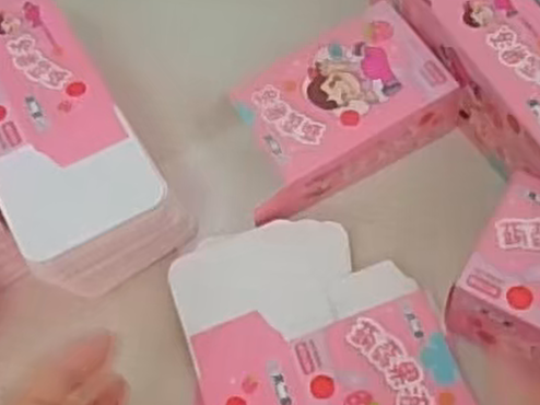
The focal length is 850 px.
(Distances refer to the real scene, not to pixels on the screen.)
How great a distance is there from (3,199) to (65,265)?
4.2cm

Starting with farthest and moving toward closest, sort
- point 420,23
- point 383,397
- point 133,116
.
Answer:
point 133,116
point 420,23
point 383,397

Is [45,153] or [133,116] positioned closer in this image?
[45,153]

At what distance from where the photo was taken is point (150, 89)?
0.512 m

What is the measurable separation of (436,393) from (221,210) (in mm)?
153

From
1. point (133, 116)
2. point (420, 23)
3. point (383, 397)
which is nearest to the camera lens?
point (383, 397)

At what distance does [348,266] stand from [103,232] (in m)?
0.119

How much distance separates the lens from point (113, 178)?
0.411 metres

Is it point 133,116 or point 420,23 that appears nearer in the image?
point 420,23

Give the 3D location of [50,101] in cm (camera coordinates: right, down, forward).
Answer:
(-10.9, -5.1, 43.5)

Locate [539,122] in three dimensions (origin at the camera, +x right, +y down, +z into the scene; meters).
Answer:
(0.124, -0.037, 0.384)

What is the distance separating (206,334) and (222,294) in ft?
0.066

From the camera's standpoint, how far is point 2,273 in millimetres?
449

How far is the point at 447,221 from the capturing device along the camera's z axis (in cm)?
44.5

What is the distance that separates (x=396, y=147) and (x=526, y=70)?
8.4 cm

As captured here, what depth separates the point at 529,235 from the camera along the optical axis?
384mm

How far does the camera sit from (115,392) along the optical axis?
14.32 inches

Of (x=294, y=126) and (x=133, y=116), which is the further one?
(x=133, y=116)

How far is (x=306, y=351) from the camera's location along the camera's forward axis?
410mm

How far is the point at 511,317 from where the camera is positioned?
370 mm

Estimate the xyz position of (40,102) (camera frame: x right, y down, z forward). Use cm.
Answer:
(-11.4, -5.0, 43.4)

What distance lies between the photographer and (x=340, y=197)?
457 millimetres

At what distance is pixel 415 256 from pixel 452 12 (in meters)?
0.126
